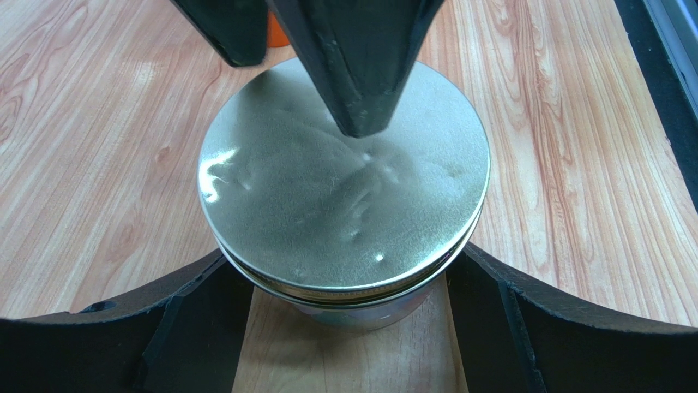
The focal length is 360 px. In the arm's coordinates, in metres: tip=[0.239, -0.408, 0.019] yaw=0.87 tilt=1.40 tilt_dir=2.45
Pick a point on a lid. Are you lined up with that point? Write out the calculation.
Lid: pixel (344, 180)
Where the gripper would land, going straight down: (352, 244)
Error right in the picture ~ 0.002 m
Error up in the picture ~ -0.007 m, ignoring height (the point only appears above the landing spot because of the viewpoint)
Picture right, in the arm's axes = (cos(yaw), sin(yaw)) = (cos(0.87), sin(0.87)) = (0.645, 0.764)
Picture up, in the arm's axes = (-sin(yaw), cos(yaw)) = (-0.764, 0.645)
Move = error right * picture right + error up * picture up = 0.002 * (0.645, 0.764) + (-0.007) * (-0.764, 0.645) = (0.007, -0.003) m
Goal = tip + move = (0.239, -0.408) + (0.007, -0.003) = (0.246, -0.411) m
Length of the move = sqrt(0.007**2 + (-0.003)**2) = 0.008 m
Lined up (within 0.02 m)? 0.008 < 0.02, so yes
